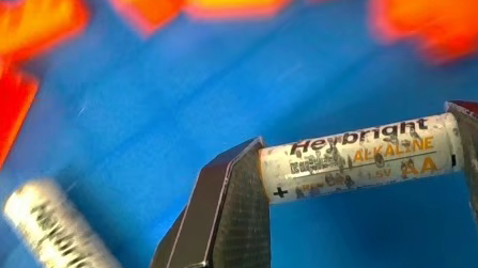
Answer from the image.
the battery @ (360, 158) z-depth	9.6 cm
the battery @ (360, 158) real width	1.3 cm
